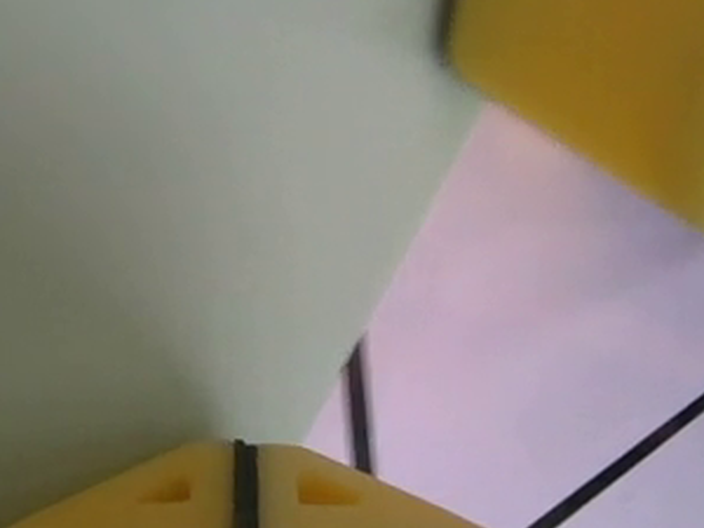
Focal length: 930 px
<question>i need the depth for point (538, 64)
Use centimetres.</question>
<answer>10.7</answer>
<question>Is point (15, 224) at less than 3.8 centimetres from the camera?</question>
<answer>No</answer>
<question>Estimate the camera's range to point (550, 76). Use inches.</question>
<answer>4.2</answer>
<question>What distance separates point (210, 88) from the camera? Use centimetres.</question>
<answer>9.4</answer>
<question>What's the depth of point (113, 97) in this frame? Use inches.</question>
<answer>3.4</answer>
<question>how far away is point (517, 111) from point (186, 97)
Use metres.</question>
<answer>0.040</answer>
